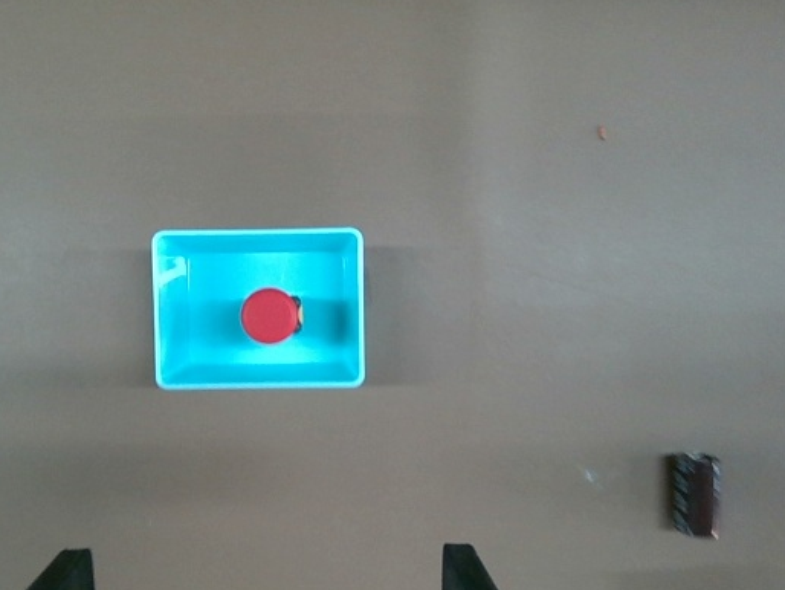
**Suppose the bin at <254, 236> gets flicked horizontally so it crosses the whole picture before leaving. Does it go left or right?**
right

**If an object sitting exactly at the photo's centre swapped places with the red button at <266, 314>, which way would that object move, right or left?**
left

